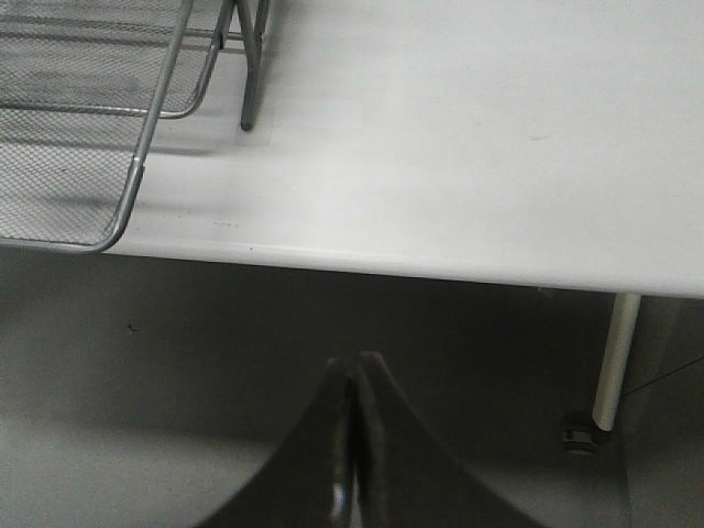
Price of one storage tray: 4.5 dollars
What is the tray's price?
4.5 dollars

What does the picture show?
A robot's wrist camera looks down at a white table with a grey mesh rack on it, above a grey floor, with a dark gripper blurred at the bottom.

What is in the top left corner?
It is a grey wire mesh rack.

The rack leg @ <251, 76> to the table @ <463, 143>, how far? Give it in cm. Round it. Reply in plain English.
A string stretched from the rack leg @ <251, 76> to the table @ <463, 143> would measure 19 centimeters.

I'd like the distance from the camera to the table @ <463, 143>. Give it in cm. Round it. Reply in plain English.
From where the picture was taken, the table @ <463, 143> is about 45 centimeters away.

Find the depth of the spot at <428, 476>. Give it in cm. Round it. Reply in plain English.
The spot at <428, 476> has a depth from the camera of 7 centimeters.

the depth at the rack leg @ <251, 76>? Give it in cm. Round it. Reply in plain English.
The picture puts the rack leg @ <251, 76> at a depth of 47 centimeters.

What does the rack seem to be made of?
Metal wire and mesh

